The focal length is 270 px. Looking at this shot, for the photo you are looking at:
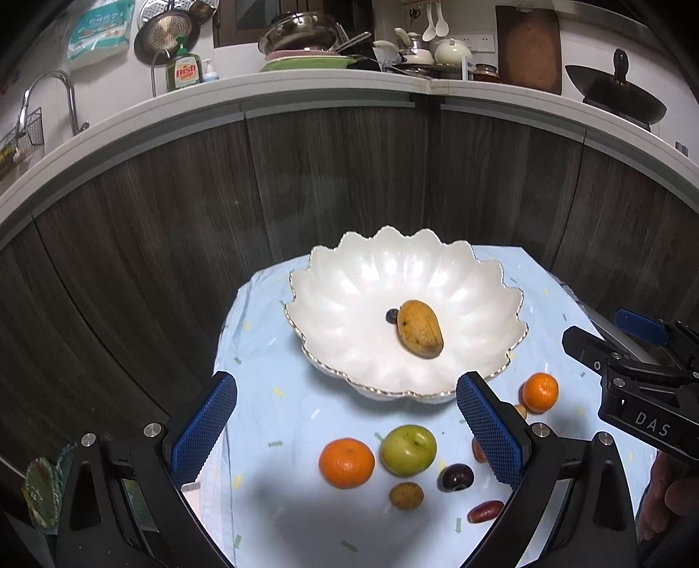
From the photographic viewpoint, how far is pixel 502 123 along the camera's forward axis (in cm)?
39.2

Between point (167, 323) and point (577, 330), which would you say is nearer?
point (577, 330)

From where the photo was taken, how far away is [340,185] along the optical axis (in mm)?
510

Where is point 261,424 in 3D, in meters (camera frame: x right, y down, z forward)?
(-0.087, 0.129, 0.242)

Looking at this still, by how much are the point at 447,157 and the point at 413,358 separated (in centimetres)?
50.7

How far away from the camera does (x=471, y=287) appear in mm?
352

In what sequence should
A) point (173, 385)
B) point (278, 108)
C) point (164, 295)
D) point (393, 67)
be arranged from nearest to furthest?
point (278, 108)
point (164, 295)
point (173, 385)
point (393, 67)

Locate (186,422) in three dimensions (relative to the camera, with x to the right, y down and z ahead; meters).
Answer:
(-0.053, 0.041, 0.070)

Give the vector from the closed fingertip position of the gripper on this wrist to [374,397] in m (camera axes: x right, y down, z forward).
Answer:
(0.023, 0.051, 0.085)

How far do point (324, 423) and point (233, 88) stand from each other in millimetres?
453

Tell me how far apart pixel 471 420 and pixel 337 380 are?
20.6cm

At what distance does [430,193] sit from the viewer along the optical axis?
0.651 metres

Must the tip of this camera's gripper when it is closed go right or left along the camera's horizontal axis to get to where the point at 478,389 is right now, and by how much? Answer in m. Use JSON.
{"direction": "right", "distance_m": 0.051}

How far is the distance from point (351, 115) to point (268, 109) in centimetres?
16.7

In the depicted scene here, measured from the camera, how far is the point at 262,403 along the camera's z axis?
26.0cm

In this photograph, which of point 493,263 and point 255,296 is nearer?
point 493,263

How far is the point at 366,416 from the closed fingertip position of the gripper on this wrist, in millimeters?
148

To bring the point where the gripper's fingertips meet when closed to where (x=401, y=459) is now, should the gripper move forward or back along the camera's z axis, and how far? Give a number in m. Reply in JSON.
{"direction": "forward", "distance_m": 0.051}

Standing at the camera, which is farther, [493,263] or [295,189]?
[295,189]

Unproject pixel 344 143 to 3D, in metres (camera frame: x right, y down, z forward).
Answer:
(-0.004, -0.296, 0.461)

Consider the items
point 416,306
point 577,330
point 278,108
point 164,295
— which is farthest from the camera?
point 164,295

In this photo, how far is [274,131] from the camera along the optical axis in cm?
37.3

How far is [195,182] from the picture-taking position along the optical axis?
0.343 m

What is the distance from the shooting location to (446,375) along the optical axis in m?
0.270

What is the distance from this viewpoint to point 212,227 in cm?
40.0

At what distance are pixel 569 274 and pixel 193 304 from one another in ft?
2.455

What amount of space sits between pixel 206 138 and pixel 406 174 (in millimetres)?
457
